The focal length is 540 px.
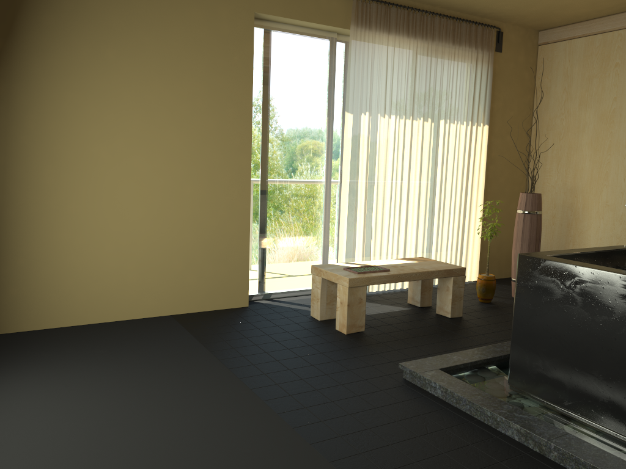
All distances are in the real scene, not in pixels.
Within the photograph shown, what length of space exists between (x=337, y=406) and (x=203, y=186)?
6.90ft

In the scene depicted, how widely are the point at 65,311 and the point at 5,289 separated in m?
0.40

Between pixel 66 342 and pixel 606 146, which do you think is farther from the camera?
pixel 606 146

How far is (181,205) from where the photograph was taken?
13.3ft

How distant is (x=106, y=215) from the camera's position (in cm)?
378

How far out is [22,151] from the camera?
137 inches

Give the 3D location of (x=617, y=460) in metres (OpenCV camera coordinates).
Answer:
(1.17, 0.90, 2.09)

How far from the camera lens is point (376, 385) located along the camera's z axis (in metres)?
2.92

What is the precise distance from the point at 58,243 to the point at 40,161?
0.55 meters

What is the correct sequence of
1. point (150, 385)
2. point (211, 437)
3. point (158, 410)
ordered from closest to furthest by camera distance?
point (211, 437), point (158, 410), point (150, 385)

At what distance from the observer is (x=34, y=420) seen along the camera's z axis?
241 centimetres

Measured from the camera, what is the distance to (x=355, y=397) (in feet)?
9.03

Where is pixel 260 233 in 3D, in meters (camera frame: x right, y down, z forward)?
(-0.45, 0.06, 4.58)

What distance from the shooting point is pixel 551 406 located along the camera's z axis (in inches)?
105

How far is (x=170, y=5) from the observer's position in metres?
3.83

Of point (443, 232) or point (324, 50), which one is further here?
point (443, 232)

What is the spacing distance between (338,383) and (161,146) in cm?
213

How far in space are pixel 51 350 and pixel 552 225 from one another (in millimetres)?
4814

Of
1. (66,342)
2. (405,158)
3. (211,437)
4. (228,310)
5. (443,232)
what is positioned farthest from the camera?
(443,232)

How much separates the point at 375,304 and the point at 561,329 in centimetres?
214

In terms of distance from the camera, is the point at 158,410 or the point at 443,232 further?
the point at 443,232

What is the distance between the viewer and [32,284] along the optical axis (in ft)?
11.8

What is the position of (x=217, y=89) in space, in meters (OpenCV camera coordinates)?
(-0.72, -1.03, 4.08)
